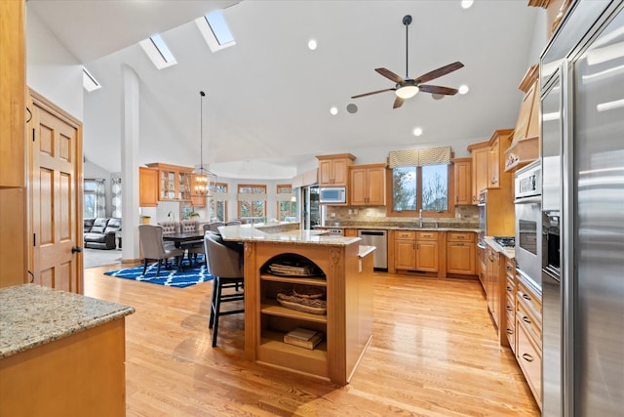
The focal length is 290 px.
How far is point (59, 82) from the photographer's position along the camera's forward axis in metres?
2.58

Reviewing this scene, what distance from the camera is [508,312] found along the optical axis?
100 inches

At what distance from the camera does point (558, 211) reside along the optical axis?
122 cm

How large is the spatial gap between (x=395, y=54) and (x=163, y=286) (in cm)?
539

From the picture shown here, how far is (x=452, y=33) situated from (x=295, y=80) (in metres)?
2.78

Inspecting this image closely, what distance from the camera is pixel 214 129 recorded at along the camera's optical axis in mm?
7406

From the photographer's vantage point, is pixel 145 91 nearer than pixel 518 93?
No

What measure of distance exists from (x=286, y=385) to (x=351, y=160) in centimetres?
516

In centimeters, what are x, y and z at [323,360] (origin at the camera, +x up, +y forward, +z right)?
(-117, 220, 9)

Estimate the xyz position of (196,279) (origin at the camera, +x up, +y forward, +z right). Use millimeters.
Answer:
(-1262, 5062, -2048)

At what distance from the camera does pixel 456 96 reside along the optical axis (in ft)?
16.8

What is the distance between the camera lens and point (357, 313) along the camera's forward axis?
2396 mm

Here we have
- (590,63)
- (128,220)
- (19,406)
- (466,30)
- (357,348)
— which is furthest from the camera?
(128,220)

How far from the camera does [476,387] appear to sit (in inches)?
82.5

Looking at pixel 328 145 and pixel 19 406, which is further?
pixel 328 145

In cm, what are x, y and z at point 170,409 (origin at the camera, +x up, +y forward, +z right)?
(-130, 185, -92)

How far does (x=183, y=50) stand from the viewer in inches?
223

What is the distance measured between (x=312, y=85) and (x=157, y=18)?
359cm

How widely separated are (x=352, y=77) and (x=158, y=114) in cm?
516

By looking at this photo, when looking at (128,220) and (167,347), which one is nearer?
(167,347)

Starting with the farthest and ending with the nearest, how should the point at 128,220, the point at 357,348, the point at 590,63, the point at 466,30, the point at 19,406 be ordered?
the point at 128,220 → the point at 466,30 → the point at 357,348 → the point at 590,63 → the point at 19,406

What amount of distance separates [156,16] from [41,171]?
5.15 feet

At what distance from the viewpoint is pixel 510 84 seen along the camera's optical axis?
15.6ft
